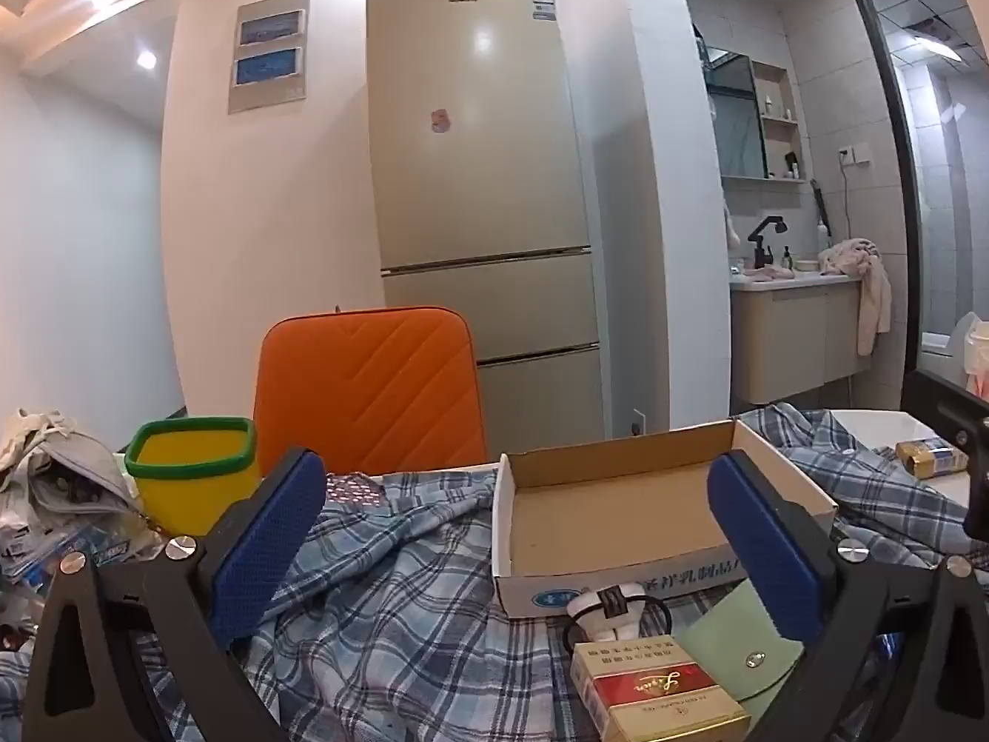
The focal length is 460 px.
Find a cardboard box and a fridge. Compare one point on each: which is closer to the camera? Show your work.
Cardboard box: pixel (616, 511), depth ≈ 36.4 cm
Fridge: pixel (476, 164), depth ≈ 104.7 cm
Depths: 36.4 < 104.7
Answer: cardboard box
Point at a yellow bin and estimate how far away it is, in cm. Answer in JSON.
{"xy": [192, 467], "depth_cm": 30.5}
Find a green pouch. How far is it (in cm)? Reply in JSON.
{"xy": [735, 634], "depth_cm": 18.0}
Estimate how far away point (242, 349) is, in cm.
144.6
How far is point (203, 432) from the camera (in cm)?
38.5
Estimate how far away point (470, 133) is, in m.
1.037
